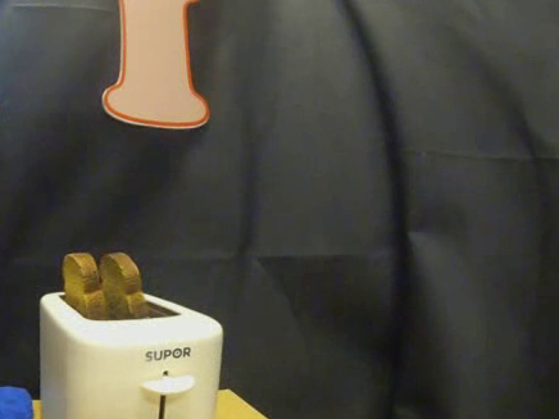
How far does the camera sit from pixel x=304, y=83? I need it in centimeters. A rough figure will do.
61 centimeters
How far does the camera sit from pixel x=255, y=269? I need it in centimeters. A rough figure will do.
56 centimeters
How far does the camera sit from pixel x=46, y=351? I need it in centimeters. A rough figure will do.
31 centimeters
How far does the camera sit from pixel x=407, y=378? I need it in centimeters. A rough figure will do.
47 centimeters
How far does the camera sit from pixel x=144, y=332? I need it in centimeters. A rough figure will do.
24 centimeters
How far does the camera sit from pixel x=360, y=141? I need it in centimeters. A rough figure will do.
57 centimeters
